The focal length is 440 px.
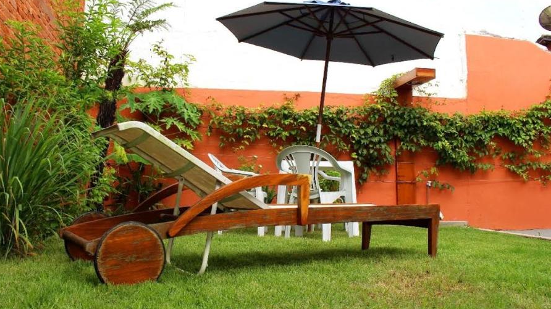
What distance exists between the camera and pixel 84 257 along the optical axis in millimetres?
2746

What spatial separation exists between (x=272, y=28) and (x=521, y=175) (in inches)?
182

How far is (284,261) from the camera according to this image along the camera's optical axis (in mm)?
2990

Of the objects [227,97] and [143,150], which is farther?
[227,97]

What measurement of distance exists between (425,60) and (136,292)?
6653 mm

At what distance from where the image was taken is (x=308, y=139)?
260 inches

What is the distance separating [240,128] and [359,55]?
198 cm

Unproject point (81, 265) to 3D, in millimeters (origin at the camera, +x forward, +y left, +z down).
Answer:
(2546, 1124, 645)

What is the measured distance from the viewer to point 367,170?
6.68m

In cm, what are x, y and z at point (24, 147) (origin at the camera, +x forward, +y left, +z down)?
(269, 155, -4)

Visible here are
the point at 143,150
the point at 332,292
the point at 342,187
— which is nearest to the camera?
the point at 332,292

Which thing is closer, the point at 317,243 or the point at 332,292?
the point at 332,292

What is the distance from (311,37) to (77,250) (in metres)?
3.94

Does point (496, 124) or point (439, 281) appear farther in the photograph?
point (496, 124)

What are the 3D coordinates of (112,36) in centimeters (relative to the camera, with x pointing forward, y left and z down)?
(411, 153, -110)

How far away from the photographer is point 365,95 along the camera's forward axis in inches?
274

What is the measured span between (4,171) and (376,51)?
431cm

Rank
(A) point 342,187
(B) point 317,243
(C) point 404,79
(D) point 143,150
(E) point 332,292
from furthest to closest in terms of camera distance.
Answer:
(C) point 404,79 > (A) point 342,187 > (B) point 317,243 > (D) point 143,150 > (E) point 332,292

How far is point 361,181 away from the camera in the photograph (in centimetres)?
666

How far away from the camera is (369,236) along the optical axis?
3.49 metres

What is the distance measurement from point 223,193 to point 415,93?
17.9ft

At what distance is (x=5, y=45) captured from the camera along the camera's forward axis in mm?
3668

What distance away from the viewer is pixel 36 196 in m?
2.76
